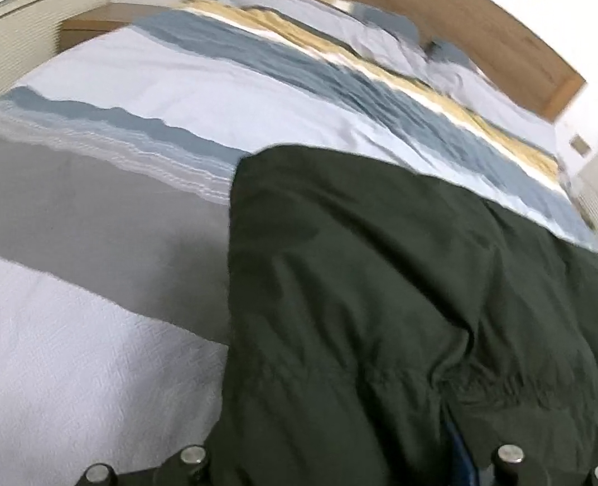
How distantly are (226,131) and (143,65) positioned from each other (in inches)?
10.23

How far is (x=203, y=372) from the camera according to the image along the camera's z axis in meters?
0.23

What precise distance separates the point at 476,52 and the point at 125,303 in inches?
64.53

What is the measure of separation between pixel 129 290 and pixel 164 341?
0.180ft

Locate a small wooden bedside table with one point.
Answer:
(95,23)

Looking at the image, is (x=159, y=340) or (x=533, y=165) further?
(x=533, y=165)

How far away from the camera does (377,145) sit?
59.6 centimetres

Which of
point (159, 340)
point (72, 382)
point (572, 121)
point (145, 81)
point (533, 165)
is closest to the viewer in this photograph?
point (72, 382)

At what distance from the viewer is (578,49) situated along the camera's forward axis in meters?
1.08

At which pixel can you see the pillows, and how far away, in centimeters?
[397, 24], 117.5 centimeters

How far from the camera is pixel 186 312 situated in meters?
0.27

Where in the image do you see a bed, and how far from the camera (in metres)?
(78, 285), 0.243 metres

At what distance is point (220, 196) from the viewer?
14.71 inches

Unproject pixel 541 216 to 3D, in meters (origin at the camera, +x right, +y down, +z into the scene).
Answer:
(0.638, -0.096, 0.753)

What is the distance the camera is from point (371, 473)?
0.08 meters

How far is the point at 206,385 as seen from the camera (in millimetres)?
229

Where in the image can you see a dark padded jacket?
[413, 313]

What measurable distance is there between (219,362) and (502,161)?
100.6cm

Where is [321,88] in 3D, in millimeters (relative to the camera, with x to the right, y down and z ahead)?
(38, -343, 707)

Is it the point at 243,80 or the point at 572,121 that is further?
the point at 572,121

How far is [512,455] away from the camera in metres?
0.06
